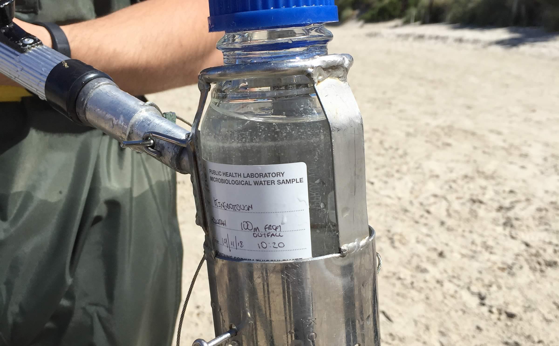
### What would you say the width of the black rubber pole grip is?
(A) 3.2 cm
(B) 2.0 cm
(A) 3.2 cm

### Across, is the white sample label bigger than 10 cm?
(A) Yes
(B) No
(B) No

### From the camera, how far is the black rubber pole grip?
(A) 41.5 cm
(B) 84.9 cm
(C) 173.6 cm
(A) 41.5 cm

